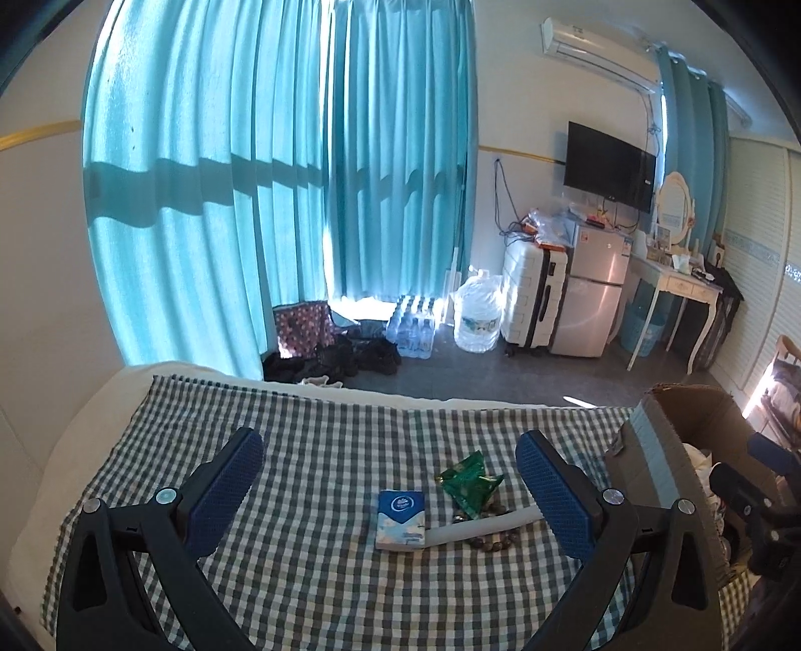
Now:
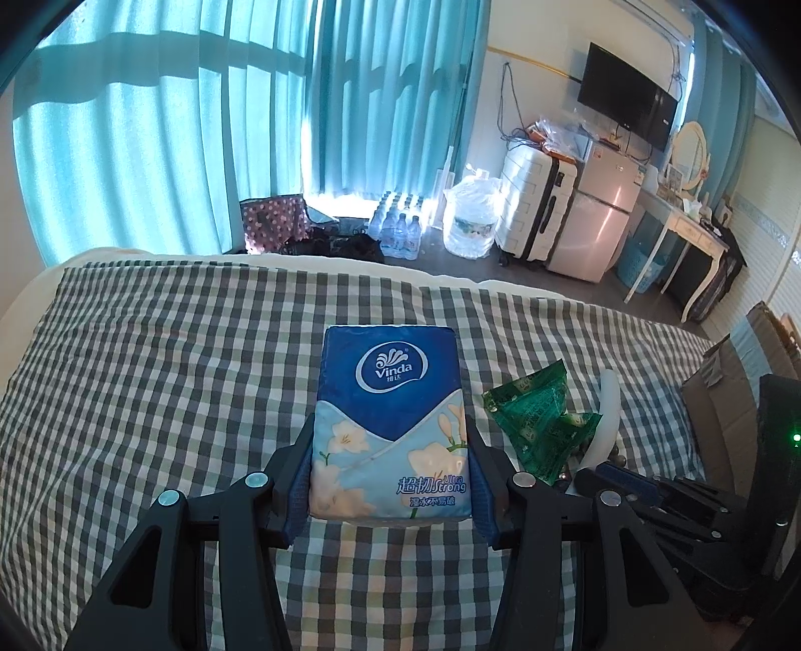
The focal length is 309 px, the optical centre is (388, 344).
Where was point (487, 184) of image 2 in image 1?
[489, 282]
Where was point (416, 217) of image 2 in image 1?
[427, 320]
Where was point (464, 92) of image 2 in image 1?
[463, 193]
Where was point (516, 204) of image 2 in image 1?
[515, 298]
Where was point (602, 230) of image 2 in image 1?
[599, 306]
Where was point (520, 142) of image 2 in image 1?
[516, 237]
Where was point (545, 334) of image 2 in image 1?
[483, 434]
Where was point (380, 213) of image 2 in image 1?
[396, 318]
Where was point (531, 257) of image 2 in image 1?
[534, 344]
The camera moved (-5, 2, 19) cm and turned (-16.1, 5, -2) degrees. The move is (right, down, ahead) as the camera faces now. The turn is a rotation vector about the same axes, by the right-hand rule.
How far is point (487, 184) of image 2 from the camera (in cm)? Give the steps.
In image 1: (489, 282)
Lens distortion: too large to triangulate
Depth by eye: about 129.9 cm
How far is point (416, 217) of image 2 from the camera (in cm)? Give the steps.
In image 1: (427, 320)
Lens distortion: too large to triangulate
Depth by eye: about 134.5 cm
